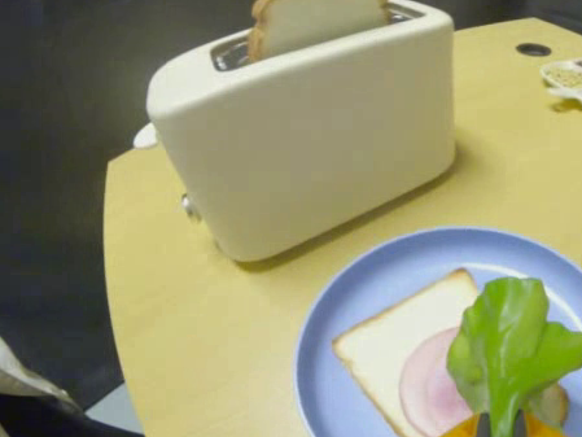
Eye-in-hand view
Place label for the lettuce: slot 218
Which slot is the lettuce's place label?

Slot 218

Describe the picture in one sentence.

A gripper holds a green lettuce leaf over a slice of bread with a pink round slice on a blue plate, beside a cream toaster with bread in it on a light wooden table.

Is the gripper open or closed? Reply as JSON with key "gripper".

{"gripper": "closed"}

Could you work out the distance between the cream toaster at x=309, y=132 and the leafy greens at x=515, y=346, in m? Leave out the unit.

0.201

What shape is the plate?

The plate is round.

